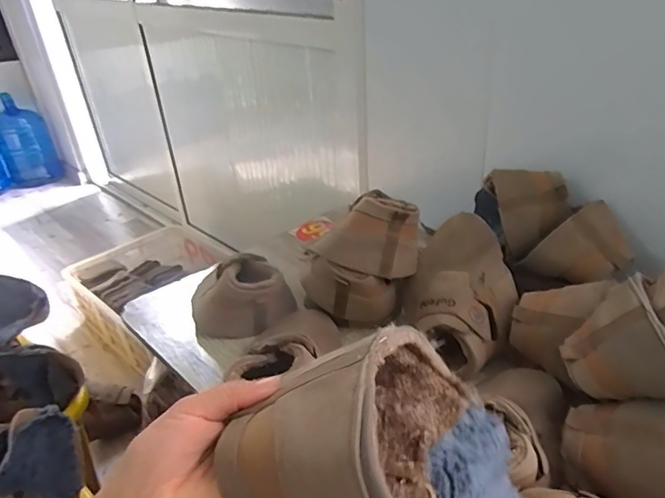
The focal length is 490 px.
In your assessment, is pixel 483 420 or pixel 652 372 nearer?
pixel 483 420

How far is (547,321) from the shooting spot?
0.649m

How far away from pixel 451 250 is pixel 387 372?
17.18 inches

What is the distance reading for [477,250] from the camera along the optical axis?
0.741m

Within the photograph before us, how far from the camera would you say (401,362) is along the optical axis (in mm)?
357

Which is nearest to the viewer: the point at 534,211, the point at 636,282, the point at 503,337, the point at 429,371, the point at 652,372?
the point at 429,371

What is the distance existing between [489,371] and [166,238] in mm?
1694

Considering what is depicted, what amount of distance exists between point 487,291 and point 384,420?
0.419 meters

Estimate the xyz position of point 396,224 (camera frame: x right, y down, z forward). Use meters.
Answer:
(0.093, -0.034, 0.697)

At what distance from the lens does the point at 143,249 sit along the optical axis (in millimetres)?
2086

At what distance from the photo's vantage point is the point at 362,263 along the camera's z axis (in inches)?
28.51

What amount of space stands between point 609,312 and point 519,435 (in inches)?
7.13

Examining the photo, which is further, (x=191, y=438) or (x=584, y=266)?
(x=584, y=266)

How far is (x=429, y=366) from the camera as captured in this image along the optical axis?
36.6cm

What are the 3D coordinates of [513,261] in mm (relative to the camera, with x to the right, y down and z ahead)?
(306, 22, 798)

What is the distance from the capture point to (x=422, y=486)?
1.074 ft

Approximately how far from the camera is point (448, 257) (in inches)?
29.84

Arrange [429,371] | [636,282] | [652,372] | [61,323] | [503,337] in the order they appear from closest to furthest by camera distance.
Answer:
[429,371] < [652,372] < [636,282] < [503,337] < [61,323]

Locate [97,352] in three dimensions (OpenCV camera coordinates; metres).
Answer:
(-0.799, 0.361, 1.751)

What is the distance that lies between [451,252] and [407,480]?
1.560 feet

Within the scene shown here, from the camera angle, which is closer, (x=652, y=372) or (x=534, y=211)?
(x=652, y=372)

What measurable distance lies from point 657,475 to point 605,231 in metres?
0.373

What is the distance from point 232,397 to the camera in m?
0.311
